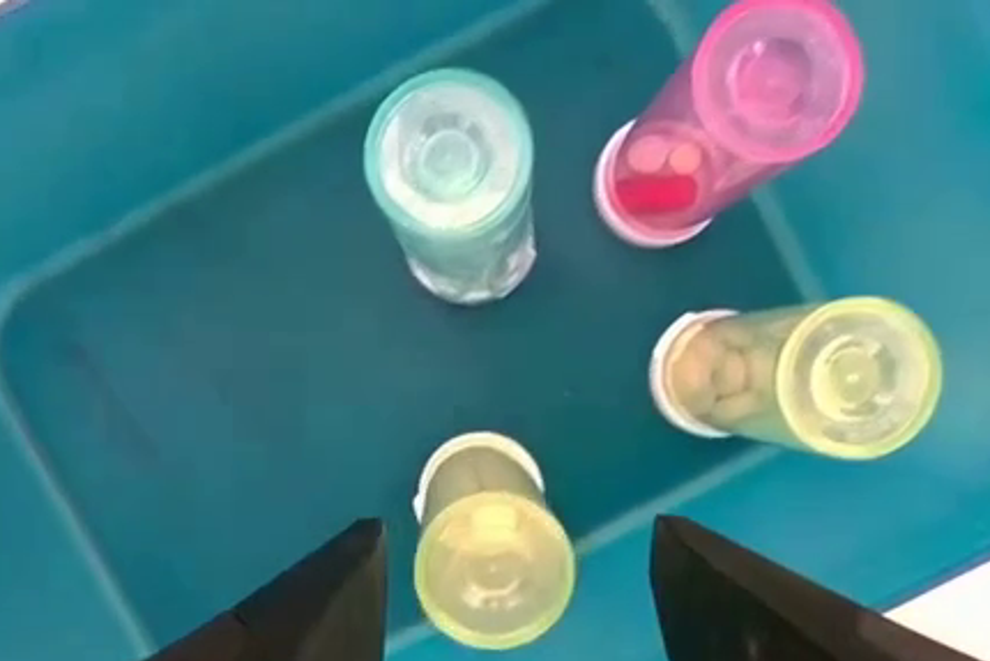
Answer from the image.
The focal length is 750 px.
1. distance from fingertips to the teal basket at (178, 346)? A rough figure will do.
9 cm in a straight line.
